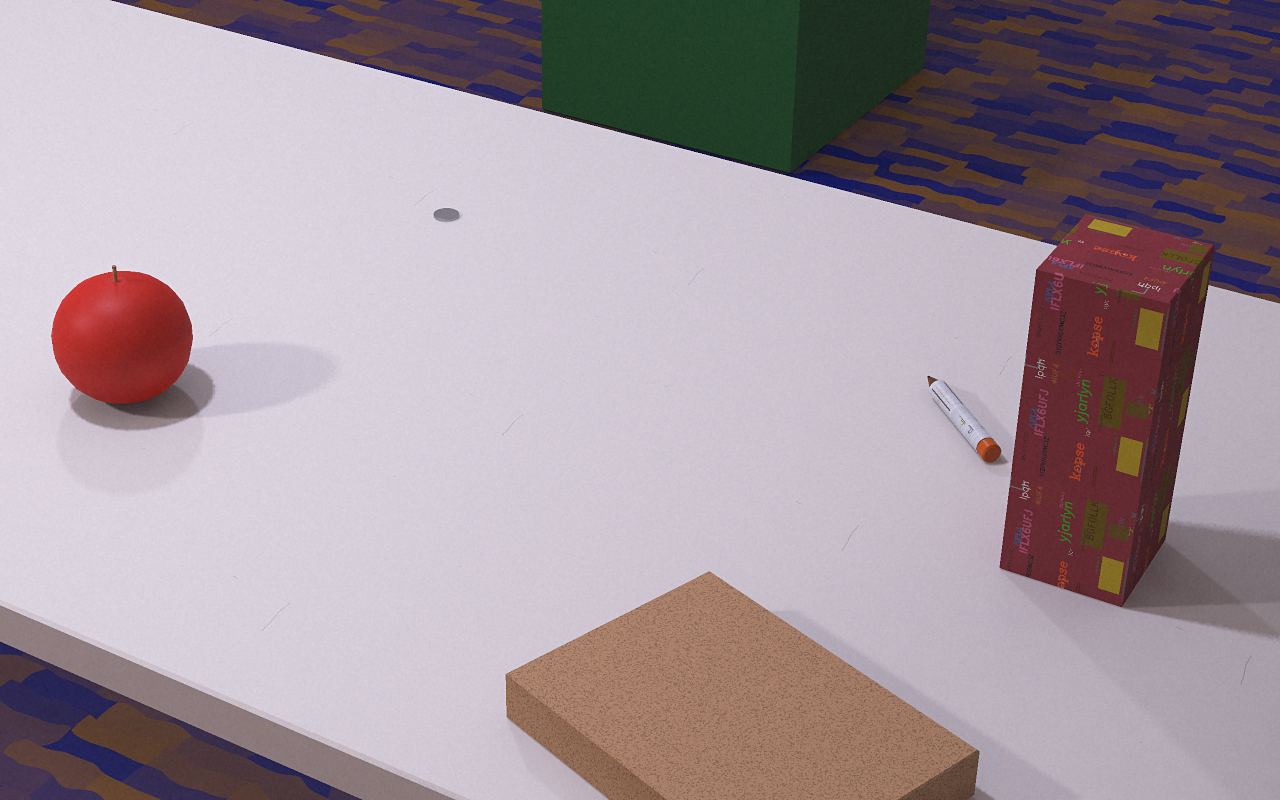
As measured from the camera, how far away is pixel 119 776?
6.695ft

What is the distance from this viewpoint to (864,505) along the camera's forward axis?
125.8cm

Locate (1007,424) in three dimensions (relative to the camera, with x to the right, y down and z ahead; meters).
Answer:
(0.224, 0.015, 1.336)

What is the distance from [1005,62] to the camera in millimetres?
3560

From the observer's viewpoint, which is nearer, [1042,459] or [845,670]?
[845,670]

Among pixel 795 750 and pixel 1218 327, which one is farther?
pixel 1218 327

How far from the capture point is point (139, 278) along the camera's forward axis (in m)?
1.320

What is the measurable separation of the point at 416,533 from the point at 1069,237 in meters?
0.392

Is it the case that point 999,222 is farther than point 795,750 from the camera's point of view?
Yes

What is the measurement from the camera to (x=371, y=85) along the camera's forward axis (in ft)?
5.794

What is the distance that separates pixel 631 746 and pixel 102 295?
473 millimetres

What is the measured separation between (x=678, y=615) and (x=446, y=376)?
0.318 m

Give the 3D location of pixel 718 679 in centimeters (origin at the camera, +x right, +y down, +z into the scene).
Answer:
(3.8, 13.7, 107.3)

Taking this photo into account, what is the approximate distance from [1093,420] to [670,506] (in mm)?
253

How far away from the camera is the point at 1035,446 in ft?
3.800

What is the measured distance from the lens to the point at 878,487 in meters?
1.274

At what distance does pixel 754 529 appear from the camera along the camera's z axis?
1235 mm
